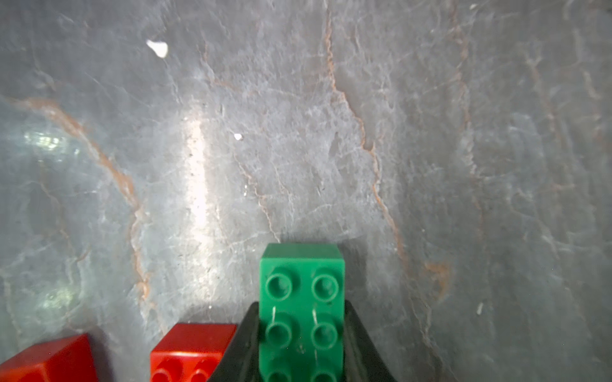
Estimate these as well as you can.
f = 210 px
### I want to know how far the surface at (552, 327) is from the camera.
10.6 centimetres

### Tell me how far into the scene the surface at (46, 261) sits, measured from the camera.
11.0 centimetres

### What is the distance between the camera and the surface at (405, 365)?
10.8 centimetres

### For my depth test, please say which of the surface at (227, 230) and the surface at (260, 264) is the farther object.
The surface at (227, 230)

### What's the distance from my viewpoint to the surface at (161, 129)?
10.6 centimetres

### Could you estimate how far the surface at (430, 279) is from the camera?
10.6 centimetres

